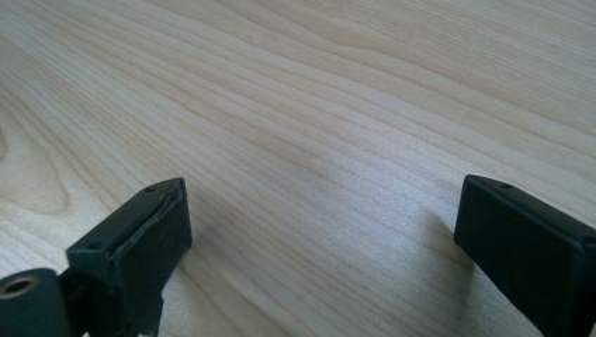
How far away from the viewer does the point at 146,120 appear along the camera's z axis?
0.122 m

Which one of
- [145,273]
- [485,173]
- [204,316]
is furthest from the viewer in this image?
[485,173]

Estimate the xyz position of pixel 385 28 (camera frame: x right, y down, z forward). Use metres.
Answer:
(0.043, -0.068, 0.149)

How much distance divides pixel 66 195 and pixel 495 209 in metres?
0.133

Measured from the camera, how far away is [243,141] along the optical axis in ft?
0.387

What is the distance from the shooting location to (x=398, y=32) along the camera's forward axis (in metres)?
0.148

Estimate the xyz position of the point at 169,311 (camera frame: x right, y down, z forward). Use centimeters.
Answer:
(-3.8, 4.2, 9.0)

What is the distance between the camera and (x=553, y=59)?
0.458 ft

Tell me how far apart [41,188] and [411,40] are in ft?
0.541

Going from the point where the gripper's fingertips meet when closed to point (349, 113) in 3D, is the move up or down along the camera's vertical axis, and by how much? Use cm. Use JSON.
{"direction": "up", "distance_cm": 2.9}

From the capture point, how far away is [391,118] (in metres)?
0.123

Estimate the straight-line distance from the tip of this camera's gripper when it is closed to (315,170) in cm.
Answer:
0.6

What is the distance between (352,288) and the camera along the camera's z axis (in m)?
0.093

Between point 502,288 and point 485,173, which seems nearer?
point 502,288

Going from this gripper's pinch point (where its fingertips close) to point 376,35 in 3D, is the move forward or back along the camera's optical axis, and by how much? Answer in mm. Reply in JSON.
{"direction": "forward", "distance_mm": 34}

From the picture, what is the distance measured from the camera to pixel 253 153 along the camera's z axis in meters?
0.115

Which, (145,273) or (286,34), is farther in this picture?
(286,34)

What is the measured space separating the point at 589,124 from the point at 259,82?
136 mm

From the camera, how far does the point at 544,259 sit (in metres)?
0.060

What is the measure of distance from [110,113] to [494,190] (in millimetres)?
136

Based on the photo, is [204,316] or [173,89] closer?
[204,316]

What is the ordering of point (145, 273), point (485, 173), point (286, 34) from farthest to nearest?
point (286, 34) → point (485, 173) → point (145, 273)

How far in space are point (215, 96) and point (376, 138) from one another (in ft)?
0.223

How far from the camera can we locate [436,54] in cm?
14.1

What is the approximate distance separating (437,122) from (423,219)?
0.140ft

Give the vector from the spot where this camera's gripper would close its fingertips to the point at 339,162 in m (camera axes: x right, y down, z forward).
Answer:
(0.007, -0.009, 0.002)

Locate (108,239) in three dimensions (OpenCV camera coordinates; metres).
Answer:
(-0.035, 0.013, 0.056)
